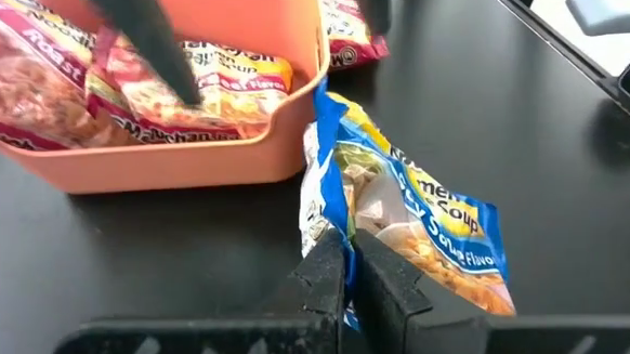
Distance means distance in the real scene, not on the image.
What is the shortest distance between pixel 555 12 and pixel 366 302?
0.665 meters

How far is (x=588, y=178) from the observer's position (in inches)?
9.14

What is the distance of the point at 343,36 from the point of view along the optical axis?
278mm

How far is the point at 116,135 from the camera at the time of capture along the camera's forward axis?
210mm

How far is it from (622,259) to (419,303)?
0.679ft

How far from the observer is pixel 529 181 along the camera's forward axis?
23.2cm

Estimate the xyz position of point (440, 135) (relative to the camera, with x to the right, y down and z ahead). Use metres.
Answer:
(0.093, -0.031, 0.260)

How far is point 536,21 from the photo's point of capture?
35.8 centimetres

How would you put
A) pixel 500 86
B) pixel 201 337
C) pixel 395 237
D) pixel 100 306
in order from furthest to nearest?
pixel 500 86 > pixel 100 306 > pixel 395 237 > pixel 201 337

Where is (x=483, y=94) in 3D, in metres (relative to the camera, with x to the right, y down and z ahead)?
(0.139, -0.068, 0.289)

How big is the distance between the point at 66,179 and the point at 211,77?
0.347 feet

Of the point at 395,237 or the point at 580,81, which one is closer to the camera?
the point at 395,237

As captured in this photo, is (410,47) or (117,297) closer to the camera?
(117,297)

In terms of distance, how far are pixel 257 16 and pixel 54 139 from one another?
0.158 m

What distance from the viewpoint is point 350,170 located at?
120 mm

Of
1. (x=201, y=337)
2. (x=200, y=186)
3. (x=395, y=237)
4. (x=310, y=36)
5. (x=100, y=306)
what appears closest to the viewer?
(x=201, y=337)

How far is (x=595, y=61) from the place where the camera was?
310 mm

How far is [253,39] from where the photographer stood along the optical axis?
0.273 metres

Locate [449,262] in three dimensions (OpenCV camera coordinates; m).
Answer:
(0.046, 0.029, 0.119)

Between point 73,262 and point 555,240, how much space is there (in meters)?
0.284

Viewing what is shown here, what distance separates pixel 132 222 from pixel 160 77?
143 mm

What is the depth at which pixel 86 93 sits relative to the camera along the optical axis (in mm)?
207
